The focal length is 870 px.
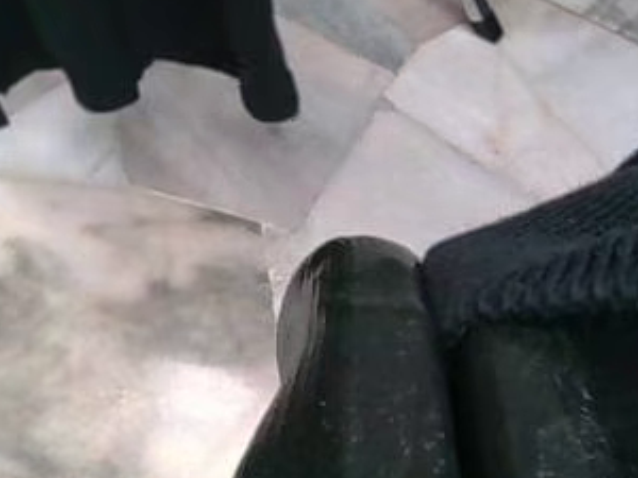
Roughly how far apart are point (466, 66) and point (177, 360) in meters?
0.44

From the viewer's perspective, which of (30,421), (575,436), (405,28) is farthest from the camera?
(405,28)

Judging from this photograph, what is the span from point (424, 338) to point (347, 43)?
3.010 feet

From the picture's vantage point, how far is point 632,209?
0.08m

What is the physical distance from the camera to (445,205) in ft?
2.79

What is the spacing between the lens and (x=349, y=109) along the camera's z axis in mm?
916

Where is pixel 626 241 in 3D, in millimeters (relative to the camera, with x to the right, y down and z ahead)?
(26, 0, 72)

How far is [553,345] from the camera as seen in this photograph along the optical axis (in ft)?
0.22

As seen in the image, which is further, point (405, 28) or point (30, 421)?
point (405, 28)

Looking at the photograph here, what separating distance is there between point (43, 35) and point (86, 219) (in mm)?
237

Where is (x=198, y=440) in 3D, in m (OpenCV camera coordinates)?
(-0.105, 0.178, 0.769)

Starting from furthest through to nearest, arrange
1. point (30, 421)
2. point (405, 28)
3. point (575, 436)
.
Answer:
point (405, 28)
point (30, 421)
point (575, 436)

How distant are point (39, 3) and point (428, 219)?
0.41 meters

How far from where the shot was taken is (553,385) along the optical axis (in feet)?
0.21

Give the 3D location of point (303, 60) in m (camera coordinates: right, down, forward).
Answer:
(-0.017, -0.198, 0.952)

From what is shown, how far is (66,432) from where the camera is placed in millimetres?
783

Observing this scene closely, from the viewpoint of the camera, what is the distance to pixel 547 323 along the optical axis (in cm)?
6.9

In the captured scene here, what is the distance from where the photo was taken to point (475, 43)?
3.091 feet

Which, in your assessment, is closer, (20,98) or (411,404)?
(411,404)

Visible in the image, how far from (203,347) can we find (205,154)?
214mm

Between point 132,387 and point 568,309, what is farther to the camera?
point 132,387

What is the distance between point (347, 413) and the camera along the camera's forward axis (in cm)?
6.1
